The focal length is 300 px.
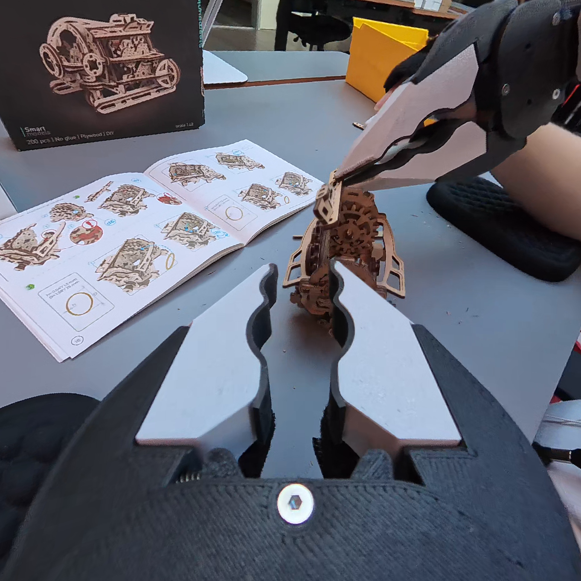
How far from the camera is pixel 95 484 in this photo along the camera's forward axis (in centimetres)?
5.8

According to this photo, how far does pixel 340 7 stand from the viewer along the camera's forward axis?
82.50 inches

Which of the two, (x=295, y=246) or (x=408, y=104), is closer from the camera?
(x=408, y=104)

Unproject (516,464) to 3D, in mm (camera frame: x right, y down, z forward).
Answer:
(44, 34, 57)

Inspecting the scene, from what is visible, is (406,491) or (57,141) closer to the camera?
(406,491)

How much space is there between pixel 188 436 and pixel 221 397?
11 millimetres

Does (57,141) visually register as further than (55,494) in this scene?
Yes

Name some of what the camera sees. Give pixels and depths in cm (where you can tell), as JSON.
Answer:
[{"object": "grey table", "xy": [471, 330], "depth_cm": 25.1}, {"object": "dark kit box", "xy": [76, 37], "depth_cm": 27.6}, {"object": "yellow bin", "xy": [381, 56], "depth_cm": 54.7}, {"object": "open instruction booklet", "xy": [131, 236], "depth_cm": 24.8}, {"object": "wooden gear assembly", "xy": [346, 256]}]

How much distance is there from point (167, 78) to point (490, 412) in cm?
41.6

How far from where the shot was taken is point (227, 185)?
315 millimetres

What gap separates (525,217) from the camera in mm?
358

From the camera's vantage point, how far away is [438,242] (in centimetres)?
32.8

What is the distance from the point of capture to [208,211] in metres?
0.292

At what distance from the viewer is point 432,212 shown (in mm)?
367

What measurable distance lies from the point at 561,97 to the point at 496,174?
0.160 meters

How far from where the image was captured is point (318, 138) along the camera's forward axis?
0.446 meters

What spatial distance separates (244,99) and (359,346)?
20.63 inches

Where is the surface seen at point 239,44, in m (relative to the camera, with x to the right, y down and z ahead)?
(-0.552, -2.720, 3.403)
